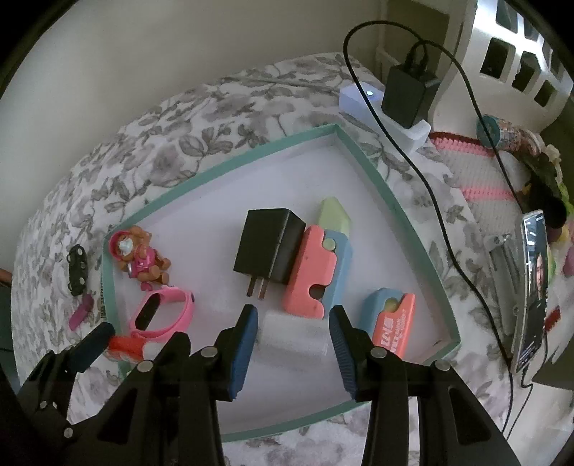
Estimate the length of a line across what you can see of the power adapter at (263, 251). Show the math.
Real span: about 4.4 cm
Opposite edges: (239, 244), (294, 260)
Span in pixels = sqrt((294 - 239)^2 + (260 - 244)^2) = 57 px
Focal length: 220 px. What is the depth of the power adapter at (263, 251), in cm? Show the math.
Depth = focal length * real span / span in pixels = 220 * 4.4 / 57 = 17.0 cm
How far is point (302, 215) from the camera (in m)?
0.20
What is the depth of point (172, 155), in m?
0.24
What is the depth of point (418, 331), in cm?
15.5
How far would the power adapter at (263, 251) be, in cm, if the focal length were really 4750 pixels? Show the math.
Depth = focal length * real span / span in pixels = 4750 * 4.4 / 57 = 366.7 cm
